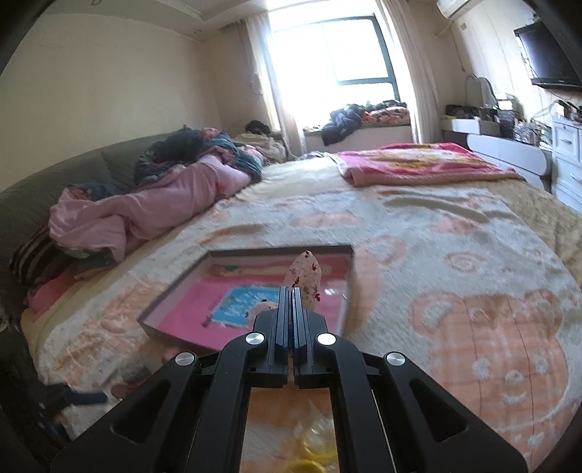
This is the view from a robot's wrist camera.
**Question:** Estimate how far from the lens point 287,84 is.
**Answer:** ~222.6 cm

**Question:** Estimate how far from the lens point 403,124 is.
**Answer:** ~222.5 cm

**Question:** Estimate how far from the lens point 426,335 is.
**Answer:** ~19.9 cm

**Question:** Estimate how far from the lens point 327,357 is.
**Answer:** ~7.1 cm

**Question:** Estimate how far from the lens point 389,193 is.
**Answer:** ~60.1 cm

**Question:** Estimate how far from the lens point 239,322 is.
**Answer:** ~29.3 cm

